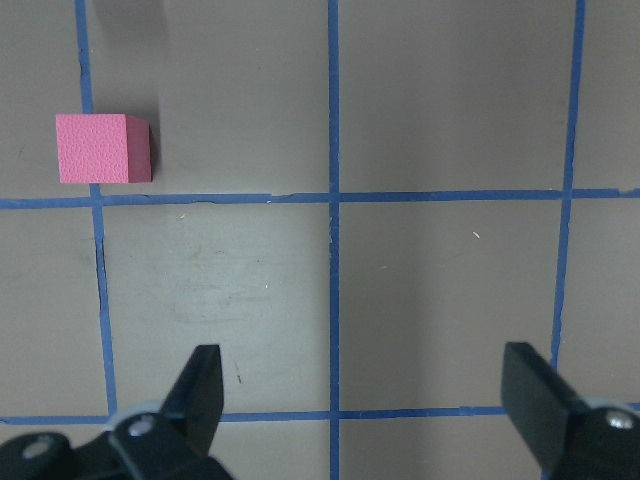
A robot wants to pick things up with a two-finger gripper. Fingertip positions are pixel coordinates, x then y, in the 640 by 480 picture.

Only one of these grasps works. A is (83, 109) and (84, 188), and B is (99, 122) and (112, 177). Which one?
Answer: A

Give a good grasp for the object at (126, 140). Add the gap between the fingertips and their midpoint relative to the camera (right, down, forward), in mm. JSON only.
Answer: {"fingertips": [[96, 103], [114, 196]], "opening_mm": 86, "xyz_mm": [-206, -82, 434]}

